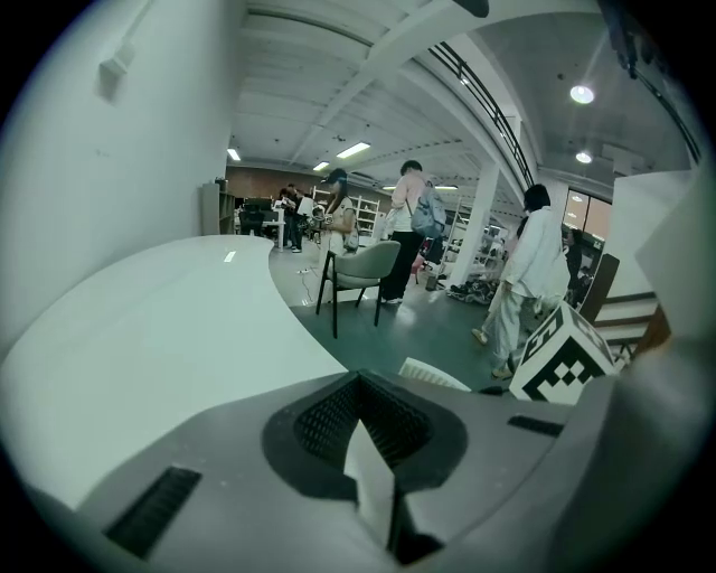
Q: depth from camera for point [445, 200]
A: about 4514mm
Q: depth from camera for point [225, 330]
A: about 174mm
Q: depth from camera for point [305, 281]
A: about 2472mm
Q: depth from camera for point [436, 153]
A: about 2582mm
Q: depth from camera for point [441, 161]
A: about 3128mm
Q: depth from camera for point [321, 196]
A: about 4845mm
